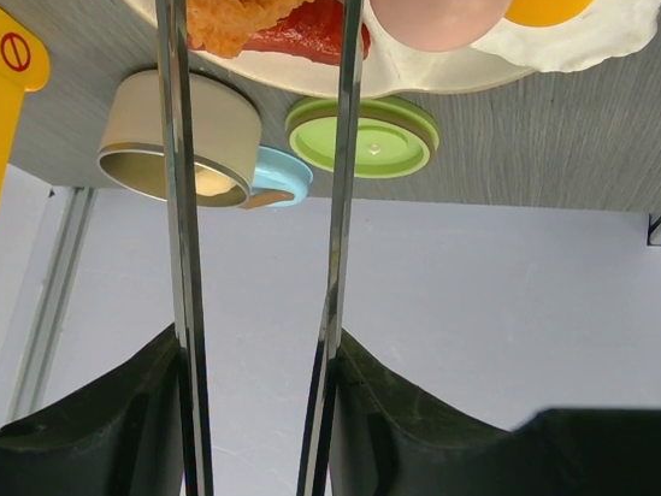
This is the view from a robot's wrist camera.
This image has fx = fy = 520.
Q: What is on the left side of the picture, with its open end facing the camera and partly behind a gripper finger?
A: It is a beige cup-like container.
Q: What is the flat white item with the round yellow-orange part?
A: A fried egg
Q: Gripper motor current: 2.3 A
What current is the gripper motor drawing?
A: The gripper motor is drawing 2.3 A.
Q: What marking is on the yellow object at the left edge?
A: A red circle with a line through it
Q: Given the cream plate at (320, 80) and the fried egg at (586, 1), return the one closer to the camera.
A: the fried egg
